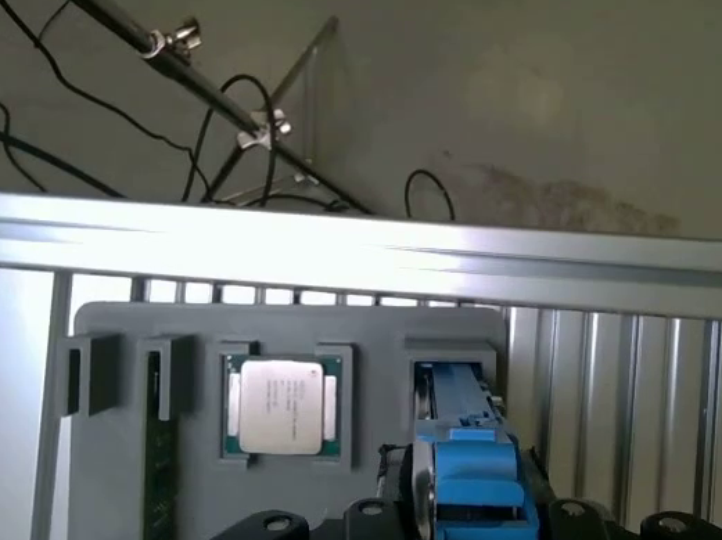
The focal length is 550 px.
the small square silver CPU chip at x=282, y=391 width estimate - 4 centimeters
